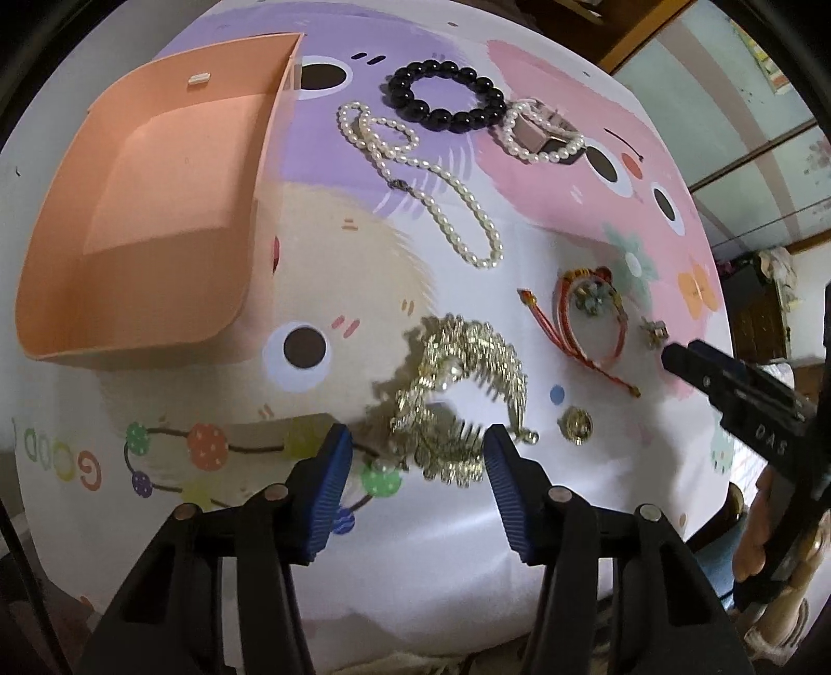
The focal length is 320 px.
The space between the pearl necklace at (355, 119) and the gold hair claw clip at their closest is 3.0 cm.
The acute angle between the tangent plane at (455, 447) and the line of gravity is 58°.
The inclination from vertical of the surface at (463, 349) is 84°.
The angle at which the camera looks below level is 71°.
